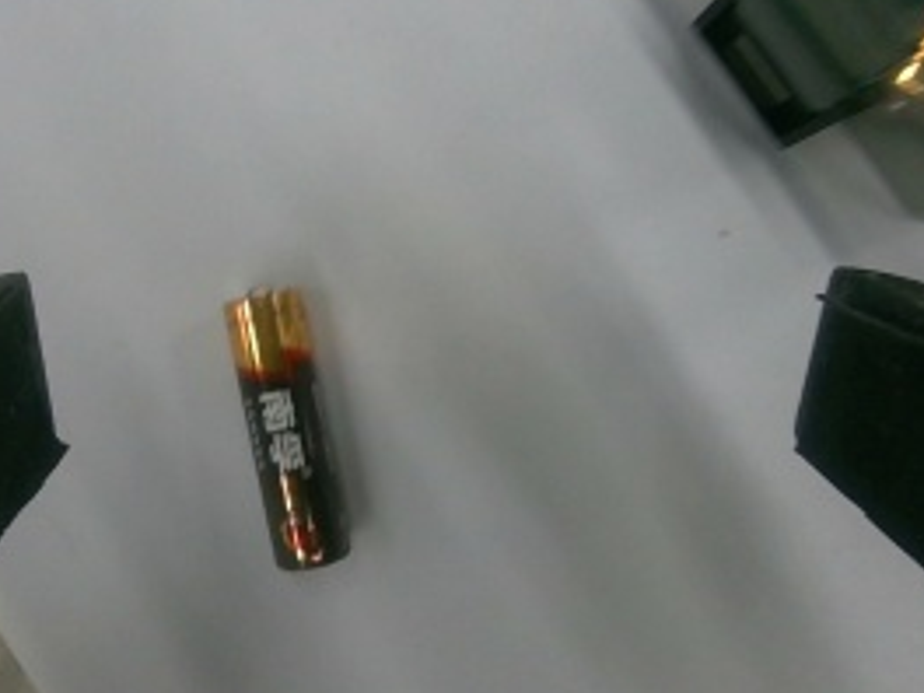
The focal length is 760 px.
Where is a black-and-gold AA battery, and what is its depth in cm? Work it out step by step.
Location: (271, 344)
Edge pixels: (261, 287), (315, 566)
Size in the image = √((315 − 261)² + (566 − 287)²) = 284 px
Real size ≈ 5.0 cm
Depth = focal length × real size ÷ size in the image = 760 × 5.0 ÷ 284 = 13.4 cm
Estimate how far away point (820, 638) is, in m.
0.134
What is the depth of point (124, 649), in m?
0.152
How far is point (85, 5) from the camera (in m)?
0.148
